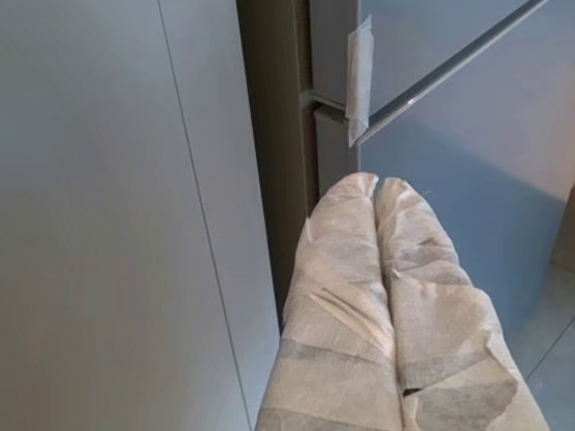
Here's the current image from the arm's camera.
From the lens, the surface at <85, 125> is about 45 cm away.
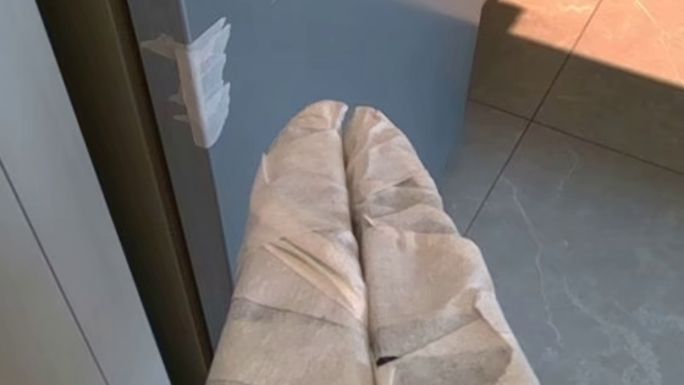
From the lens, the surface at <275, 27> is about 59 cm away.
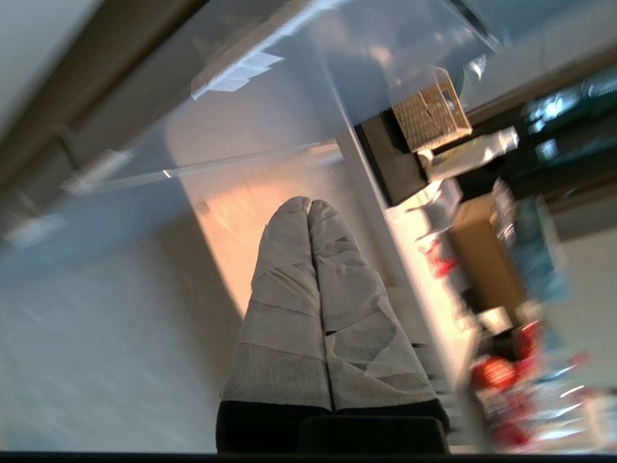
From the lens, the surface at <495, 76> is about 260 cm away.
